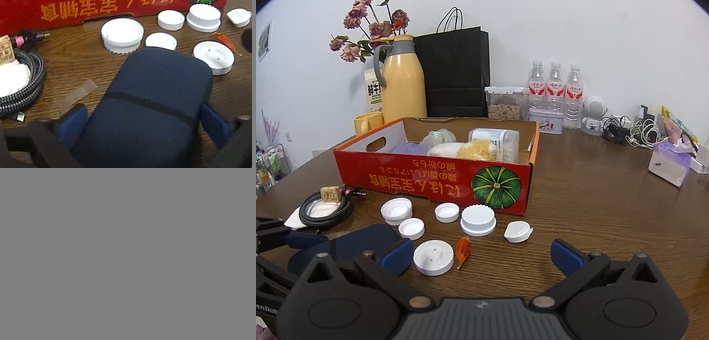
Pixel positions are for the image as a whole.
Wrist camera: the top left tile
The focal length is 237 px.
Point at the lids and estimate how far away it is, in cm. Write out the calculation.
Pixel: (121, 33)
Opposite edges: (101, 35), (143, 35)
Size in pixels = 143 - 101 = 42 px
Physical size ~ 4.0 cm
Depth = focal length * physical size / size in pixels = 237 * 4.0 / 42 = 22.6 cm
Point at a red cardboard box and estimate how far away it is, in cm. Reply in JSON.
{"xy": [96, 5], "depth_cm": 24.9}
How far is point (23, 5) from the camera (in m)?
0.218
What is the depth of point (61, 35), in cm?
24.3
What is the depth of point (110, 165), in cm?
11.2
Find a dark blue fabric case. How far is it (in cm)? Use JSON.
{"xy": [153, 100], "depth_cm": 14.5}
